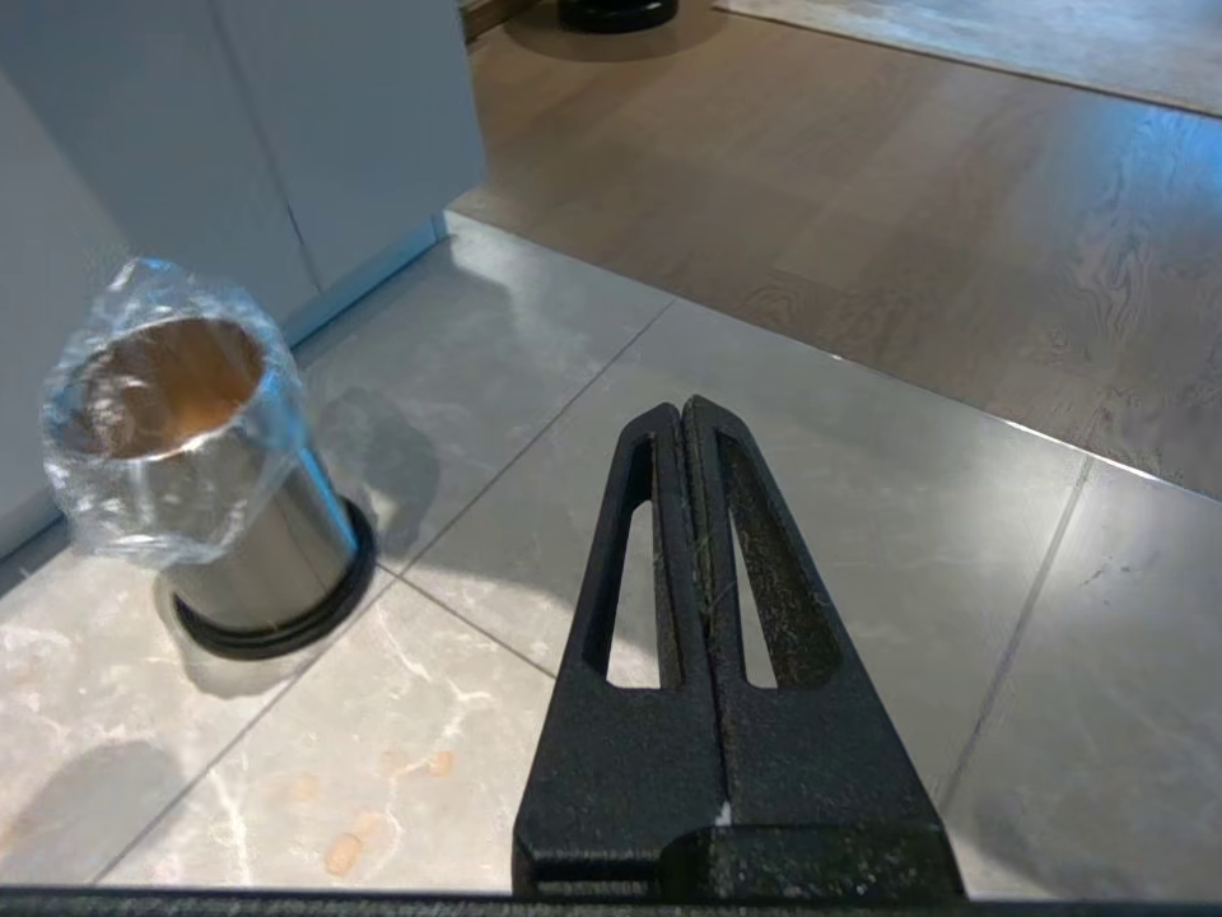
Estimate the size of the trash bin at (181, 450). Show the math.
Actual span ~ 36.9 cm
Opposite edges: (119, 273), (245, 631)
Span in pixels = sqrt((245 - 119)**2 + (631 - 273)**2) = 380 px
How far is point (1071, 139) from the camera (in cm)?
148.5
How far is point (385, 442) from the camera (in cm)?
105.0
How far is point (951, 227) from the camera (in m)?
1.317
